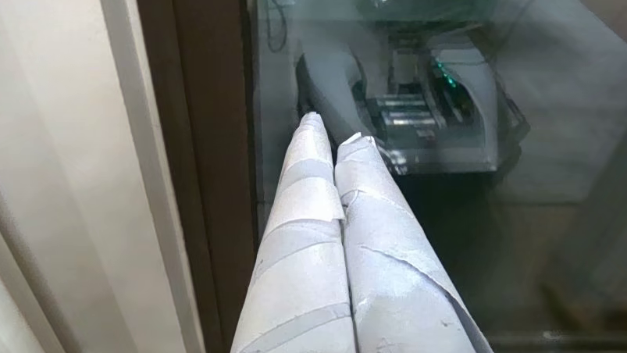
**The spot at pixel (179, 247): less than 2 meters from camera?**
yes

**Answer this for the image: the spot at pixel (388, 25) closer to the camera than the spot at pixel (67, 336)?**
yes

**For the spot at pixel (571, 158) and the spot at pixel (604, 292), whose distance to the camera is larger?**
the spot at pixel (604, 292)

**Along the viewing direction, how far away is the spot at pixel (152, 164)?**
0.567 meters

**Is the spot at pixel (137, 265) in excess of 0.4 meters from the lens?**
yes

